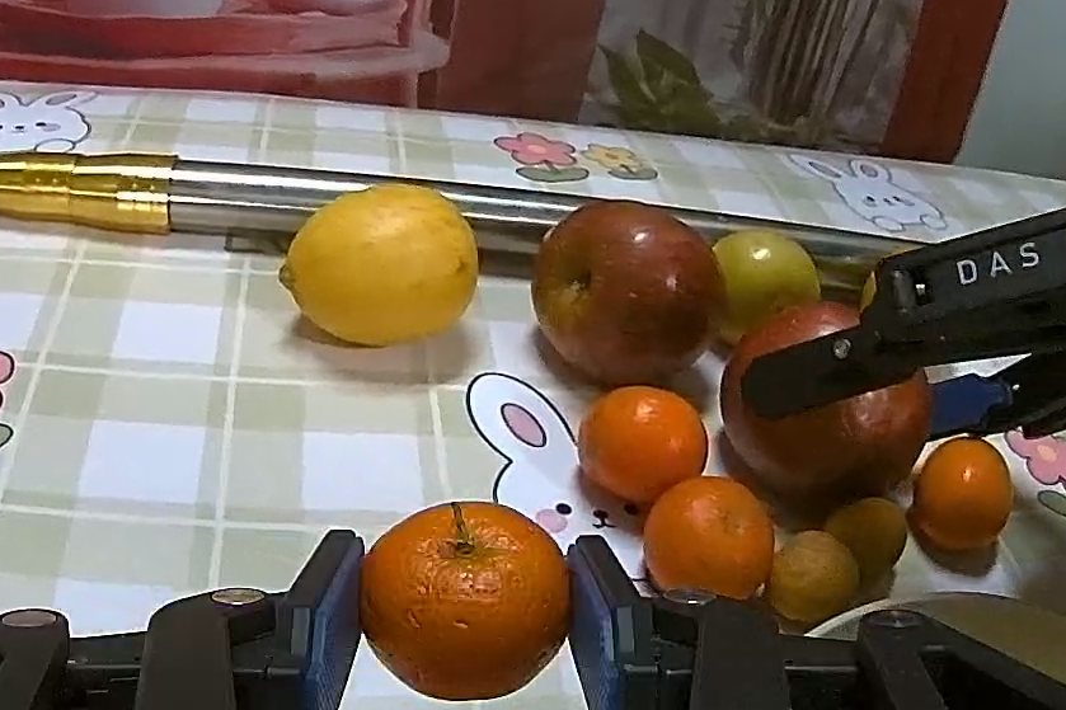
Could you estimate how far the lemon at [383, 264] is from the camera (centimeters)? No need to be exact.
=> I'd estimate 30 centimeters.
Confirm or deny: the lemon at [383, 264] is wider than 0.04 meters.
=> yes
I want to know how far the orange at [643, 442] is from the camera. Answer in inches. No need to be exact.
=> The depth is 10 inches.
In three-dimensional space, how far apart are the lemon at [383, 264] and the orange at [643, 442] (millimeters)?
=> About 97 millimeters.
